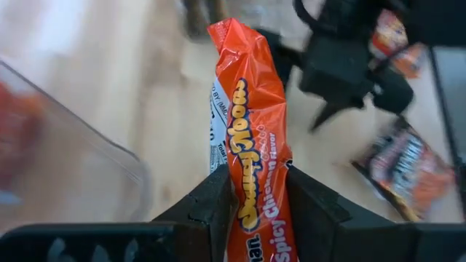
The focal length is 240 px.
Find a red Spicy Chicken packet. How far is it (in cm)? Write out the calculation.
Location: (250, 145)
Edges: (225, 144), (285, 137)
Size in pixels = sqrt((285 - 225)**2 + (144 - 137)**2) = 60 px
Actual size ~ 2.5 cm
Distance = focal length * actual size / size in pixels = 240 * 2.5 / 60 = 10.0 cm
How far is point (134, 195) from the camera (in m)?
0.26
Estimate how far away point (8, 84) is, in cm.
25.5
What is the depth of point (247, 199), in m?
0.09
